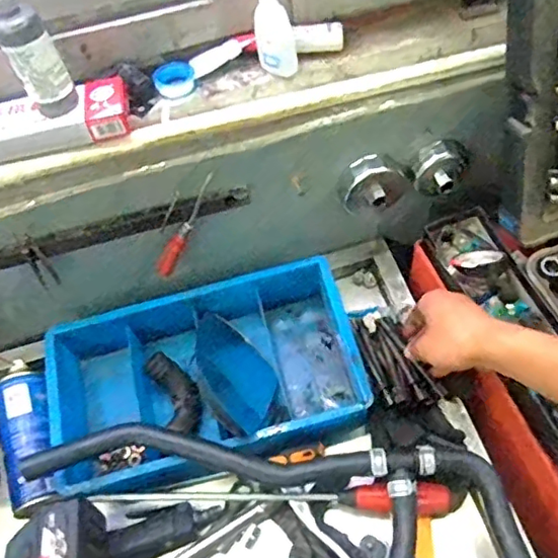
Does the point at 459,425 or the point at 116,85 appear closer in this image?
the point at 116,85

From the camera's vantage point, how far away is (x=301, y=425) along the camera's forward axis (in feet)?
2.128

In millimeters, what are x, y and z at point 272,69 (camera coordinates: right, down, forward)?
(-5, -209, 600)

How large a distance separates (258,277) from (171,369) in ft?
0.501

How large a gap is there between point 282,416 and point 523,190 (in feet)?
1.238

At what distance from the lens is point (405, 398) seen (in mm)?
656

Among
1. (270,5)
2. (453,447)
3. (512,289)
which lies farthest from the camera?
(512,289)

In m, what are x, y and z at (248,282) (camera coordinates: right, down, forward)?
(-0.037, 0.004, 0.734)

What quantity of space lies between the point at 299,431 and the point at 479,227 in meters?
0.335

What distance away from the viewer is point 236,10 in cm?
59.9

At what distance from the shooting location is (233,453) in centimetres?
61.5

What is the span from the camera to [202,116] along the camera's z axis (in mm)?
596

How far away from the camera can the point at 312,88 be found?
600 millimetres

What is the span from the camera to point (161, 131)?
1.931 feet

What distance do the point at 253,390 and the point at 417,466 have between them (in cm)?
22.6

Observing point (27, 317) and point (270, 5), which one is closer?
point (270, 5)

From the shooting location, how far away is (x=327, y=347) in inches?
29.69

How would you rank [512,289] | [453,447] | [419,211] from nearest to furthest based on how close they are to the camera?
[453,447] < [512,289] < [419,211]

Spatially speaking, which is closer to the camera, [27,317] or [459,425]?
[459,425]

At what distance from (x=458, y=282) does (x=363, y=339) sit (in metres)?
0.132

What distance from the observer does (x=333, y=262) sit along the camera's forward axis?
809mm

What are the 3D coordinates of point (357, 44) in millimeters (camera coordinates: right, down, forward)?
(82, -242, 616)

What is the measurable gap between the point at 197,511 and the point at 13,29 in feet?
1.657
